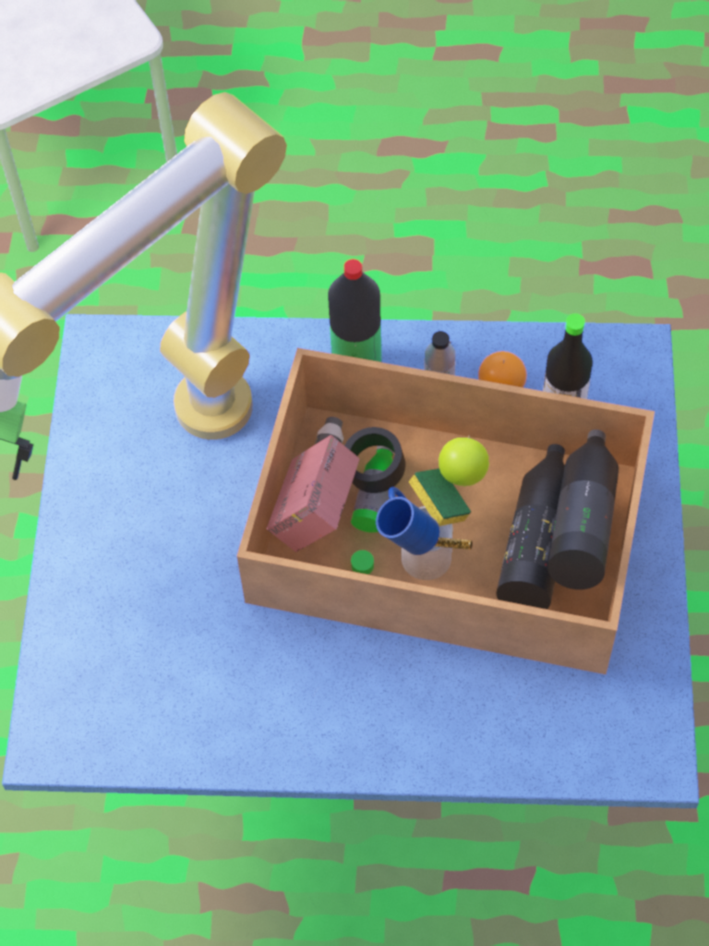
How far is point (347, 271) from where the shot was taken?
2963 millimetres

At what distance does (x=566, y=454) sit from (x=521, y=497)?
19.0cm

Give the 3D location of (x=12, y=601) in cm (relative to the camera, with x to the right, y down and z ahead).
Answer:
(-71.4, 26.9, 382.4)

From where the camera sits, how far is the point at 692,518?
388.3 cm

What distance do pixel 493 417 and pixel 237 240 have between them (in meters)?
0.560

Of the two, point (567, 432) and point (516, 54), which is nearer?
point (567, 432)

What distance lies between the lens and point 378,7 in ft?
15.155

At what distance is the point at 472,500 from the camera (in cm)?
310.0

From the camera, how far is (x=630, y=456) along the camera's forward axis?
10.167 ft

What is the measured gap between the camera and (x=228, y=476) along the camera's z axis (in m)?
3.138

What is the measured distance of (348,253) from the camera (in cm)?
424.5

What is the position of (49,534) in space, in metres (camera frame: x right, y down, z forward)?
(-0.515, 0.104, 3.091)

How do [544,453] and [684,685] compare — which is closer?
[684,685]

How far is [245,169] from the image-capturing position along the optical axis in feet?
8.750

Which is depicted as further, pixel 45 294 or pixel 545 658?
pixel 545 658

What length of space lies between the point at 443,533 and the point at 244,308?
4.283 feet

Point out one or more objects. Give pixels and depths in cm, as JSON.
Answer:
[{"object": "bottle", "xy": [533, 535], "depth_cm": 291.3}, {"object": "mug", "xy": [407, 524], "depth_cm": 294.4}]

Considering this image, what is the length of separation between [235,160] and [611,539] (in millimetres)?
918
